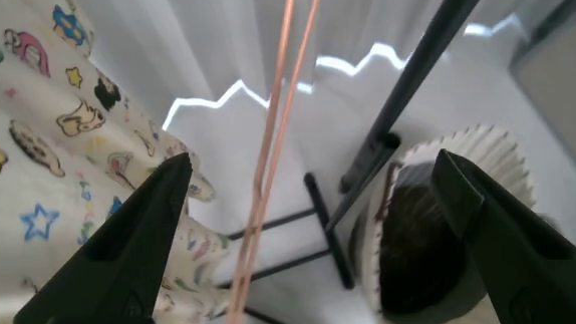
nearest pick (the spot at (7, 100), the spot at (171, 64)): spot at (7, 100)
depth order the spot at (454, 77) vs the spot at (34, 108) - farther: spot at (454, 77)
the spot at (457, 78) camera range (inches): 51.6
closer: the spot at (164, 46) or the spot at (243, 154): spot at (164, 46)
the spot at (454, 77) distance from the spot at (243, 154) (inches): 35.6
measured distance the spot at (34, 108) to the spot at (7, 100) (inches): 1.0
